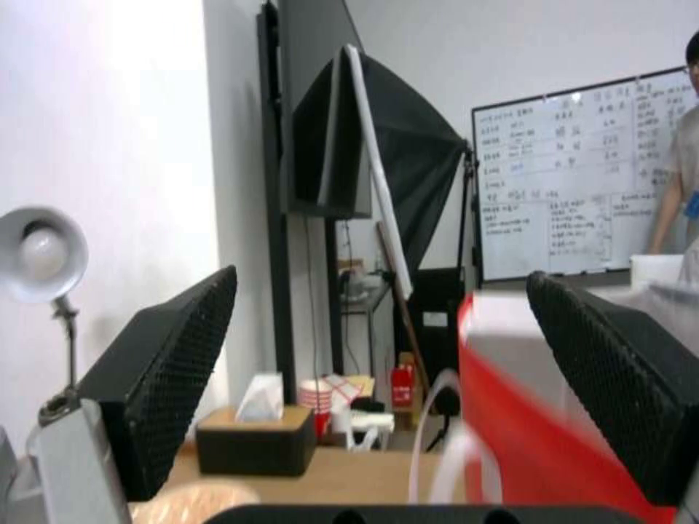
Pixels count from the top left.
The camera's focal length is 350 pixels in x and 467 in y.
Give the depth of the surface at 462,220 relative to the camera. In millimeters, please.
Around 2436 mm.

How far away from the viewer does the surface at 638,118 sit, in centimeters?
Around 206.7 cm.

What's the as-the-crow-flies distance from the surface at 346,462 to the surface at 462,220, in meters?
Around 1.951 m.

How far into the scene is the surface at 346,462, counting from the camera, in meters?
Around 0.726 m.

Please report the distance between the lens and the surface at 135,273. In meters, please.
Around 0.869 m.

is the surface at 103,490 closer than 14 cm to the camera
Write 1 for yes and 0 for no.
1

